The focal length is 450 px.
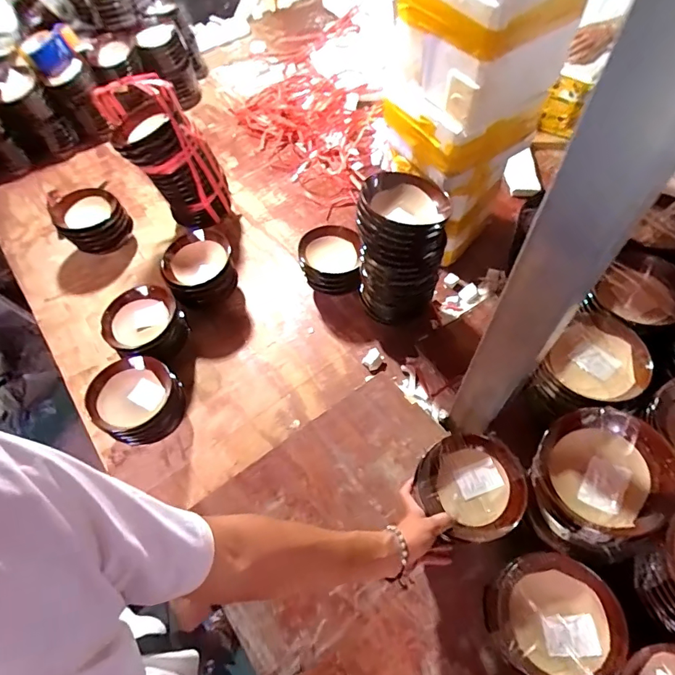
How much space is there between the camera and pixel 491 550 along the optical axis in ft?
2.48

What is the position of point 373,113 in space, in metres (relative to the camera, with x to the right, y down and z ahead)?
(0.110, -0.682, 1.360)

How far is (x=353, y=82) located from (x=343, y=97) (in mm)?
53

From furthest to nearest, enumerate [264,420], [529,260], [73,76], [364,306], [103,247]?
[73,76] → [103,247] → [364,306] → [264,420] → [529,260]

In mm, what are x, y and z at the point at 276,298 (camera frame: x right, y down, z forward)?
(-155, -100, 1135)

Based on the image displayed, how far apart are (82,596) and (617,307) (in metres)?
0.87

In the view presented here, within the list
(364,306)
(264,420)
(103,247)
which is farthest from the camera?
(103,247)

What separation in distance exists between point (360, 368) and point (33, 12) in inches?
58.07

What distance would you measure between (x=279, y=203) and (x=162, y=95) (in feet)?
1.44

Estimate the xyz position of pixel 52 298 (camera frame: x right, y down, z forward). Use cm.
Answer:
(-75.2, -10.2, 117.7)

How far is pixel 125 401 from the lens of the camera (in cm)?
89.9

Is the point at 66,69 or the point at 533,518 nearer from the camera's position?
the point at 533,518

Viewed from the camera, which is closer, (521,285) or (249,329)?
(521,285)

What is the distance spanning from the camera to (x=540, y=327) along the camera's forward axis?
20.88 inches

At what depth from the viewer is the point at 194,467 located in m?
0.92

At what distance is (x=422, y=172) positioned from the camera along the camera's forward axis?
3.032ft

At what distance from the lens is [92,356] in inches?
42.38

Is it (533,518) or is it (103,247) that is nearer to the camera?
(533,518)

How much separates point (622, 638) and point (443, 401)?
0.47 m

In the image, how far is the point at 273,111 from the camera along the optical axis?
142.4 centimetres

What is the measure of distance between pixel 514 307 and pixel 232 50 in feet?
5.51

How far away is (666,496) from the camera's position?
555 millimetres

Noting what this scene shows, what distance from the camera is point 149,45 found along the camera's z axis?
1.38 meters
